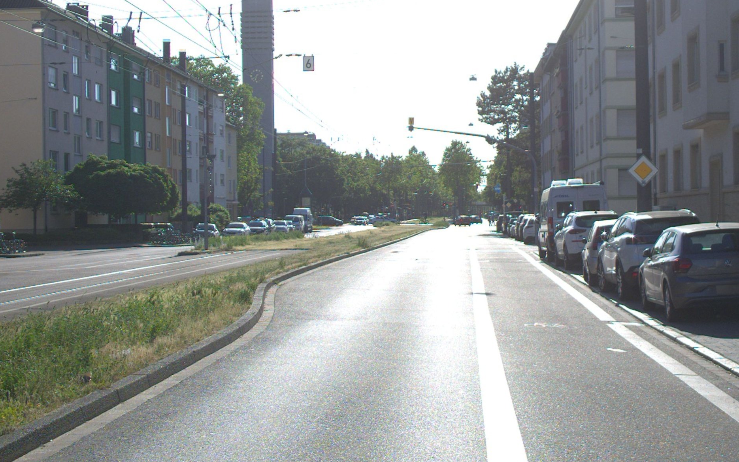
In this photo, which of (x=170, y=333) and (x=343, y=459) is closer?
(x=343, y=459)

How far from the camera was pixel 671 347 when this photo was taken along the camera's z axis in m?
17.0

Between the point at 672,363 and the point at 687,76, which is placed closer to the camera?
the point at 672,363

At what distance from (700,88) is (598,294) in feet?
49.4

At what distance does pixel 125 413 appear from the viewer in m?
10.4

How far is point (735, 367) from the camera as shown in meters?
14.7

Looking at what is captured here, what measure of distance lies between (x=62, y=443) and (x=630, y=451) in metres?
3.79

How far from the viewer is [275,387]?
39.3 feet

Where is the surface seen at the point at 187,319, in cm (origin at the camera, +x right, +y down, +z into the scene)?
(-212, 103, 1582)

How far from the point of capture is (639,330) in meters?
19.8

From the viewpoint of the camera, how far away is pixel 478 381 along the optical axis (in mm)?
12842

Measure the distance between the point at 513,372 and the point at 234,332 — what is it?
12.7ft

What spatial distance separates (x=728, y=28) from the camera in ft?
124

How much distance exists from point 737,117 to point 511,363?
25316 millimetres

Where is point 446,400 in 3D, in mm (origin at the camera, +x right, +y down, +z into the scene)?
(659, 1439, 11574)

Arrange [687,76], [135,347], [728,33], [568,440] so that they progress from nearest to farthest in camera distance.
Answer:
[568,440], [135,347], [728,33], [687,76]

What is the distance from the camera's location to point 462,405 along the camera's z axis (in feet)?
37.1

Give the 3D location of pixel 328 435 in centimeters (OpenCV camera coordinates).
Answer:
(-29, 142, 949)

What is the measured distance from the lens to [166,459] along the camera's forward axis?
853cm

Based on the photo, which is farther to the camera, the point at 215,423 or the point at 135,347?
the point at 135,347

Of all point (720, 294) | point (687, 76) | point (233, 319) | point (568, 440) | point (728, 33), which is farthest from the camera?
point (687, 76)

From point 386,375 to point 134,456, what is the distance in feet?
16.2

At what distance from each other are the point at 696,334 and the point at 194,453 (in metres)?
11.2
